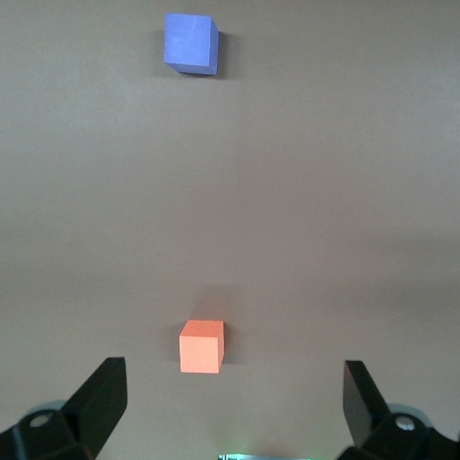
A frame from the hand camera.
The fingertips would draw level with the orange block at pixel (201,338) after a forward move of 397 millimeters.
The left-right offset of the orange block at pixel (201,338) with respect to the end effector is 81 millimeters to the left.
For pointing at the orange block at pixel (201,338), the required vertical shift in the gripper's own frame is down.
